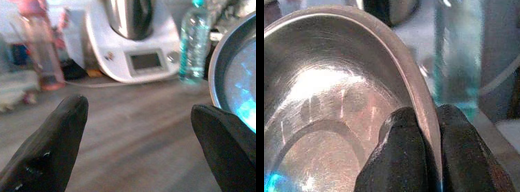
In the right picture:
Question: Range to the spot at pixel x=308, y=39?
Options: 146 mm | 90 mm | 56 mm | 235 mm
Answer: 146 mm

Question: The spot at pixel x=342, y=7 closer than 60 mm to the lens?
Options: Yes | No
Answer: No

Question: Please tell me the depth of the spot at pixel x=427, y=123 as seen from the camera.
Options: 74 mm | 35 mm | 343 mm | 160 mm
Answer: 74 mm

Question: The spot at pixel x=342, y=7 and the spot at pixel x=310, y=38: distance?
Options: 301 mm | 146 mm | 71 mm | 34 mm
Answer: 34 mm

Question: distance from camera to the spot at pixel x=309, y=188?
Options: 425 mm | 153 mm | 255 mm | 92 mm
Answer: 153 mm

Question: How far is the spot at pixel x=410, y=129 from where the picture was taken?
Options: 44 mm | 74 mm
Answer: 74 mm

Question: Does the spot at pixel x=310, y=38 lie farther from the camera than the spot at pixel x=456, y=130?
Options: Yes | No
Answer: Yes

